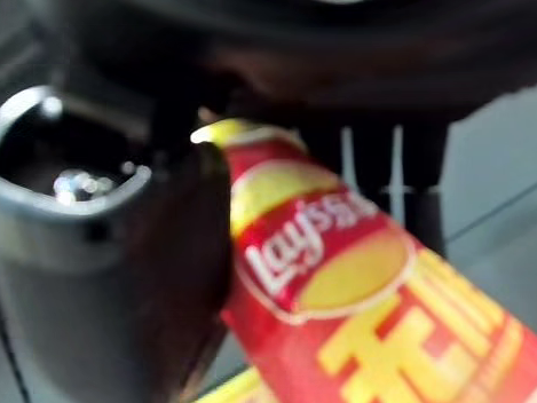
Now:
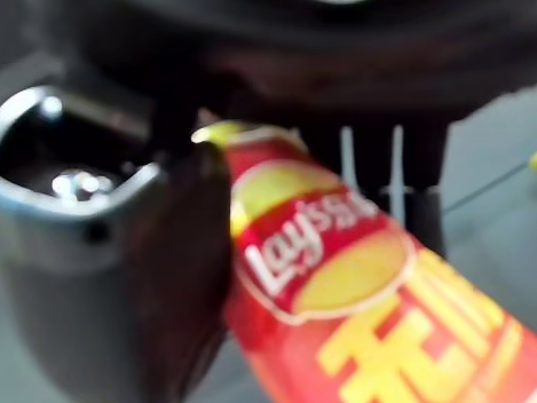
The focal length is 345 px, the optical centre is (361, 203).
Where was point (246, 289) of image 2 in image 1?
moved
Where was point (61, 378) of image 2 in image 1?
on the gripper
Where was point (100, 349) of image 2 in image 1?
on the gripper
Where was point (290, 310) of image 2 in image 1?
moved
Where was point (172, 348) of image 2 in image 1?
on the gripper
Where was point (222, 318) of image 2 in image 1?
on the gripper
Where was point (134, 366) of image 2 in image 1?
on the gripper
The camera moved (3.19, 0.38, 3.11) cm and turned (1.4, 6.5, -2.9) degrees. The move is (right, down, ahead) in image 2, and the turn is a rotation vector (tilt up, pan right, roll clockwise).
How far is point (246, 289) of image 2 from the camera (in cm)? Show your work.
In image 1: it moved, so can't triangulate
Depth by eye: about 7.7 cm
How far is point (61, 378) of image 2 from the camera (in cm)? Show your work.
In image 1: it moves with the camera, so can't triangulate
Depth by eye: about 7.0 cm
